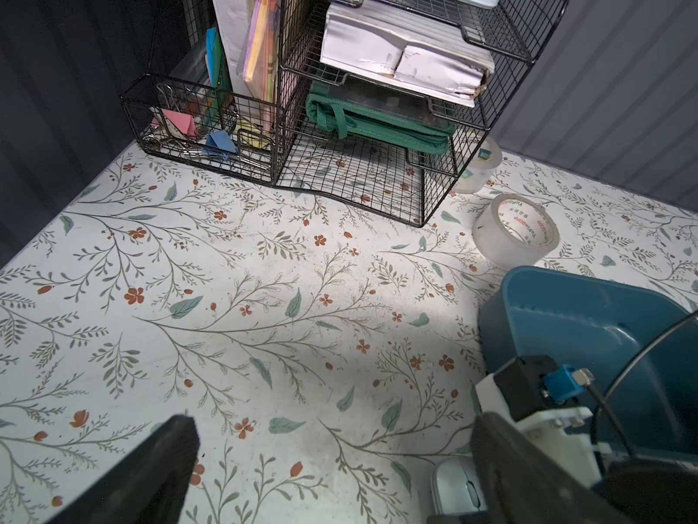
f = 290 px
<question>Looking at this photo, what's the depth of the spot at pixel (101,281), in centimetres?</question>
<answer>28.0</answer>
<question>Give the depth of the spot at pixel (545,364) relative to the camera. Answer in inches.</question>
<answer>8.3</answer>
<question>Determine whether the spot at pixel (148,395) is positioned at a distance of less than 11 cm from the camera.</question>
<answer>no</answer>
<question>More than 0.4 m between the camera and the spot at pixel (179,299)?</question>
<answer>no</answer>
